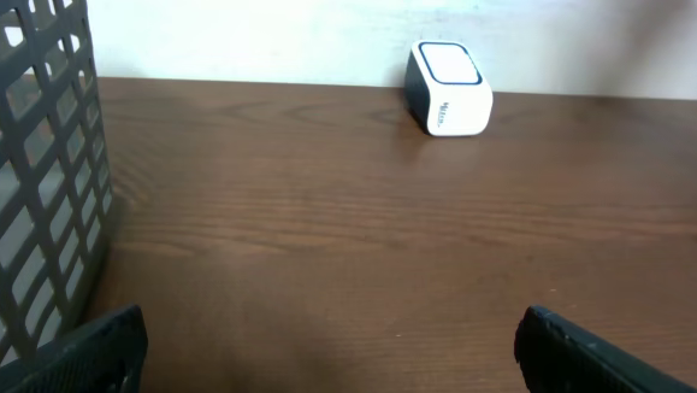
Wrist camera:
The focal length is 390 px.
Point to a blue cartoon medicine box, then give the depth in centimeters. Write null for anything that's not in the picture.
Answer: null
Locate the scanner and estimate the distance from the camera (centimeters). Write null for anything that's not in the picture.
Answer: (x=449, y=87), 45.8 cm
